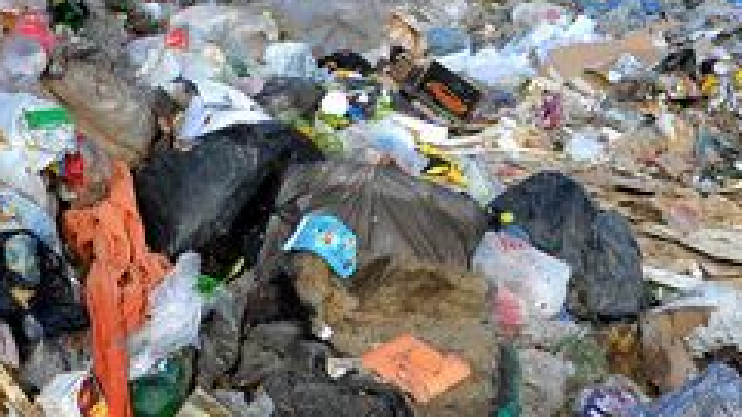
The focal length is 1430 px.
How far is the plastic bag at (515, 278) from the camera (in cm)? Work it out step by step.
Endpoints: (473, 268), (569, 268)
Actual span ≈ 27.7 cm
Apparent span = 569 - 473 = 96 px
Depth = focal length * actual span / apparent span = 1430 * 27.7 / 96 = 412.6 cm
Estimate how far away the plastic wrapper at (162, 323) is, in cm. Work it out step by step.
Endpoints: (196, 254), (137, 379)
Actual span ≈ 35.8 cm
Apparent span = sqrt((196 - 137)^2 + (379 - 254)^2) = 138 px
Depth = focal length * actual span / apparent span = 1430 * 35.8 / 138 = 371.0 cm
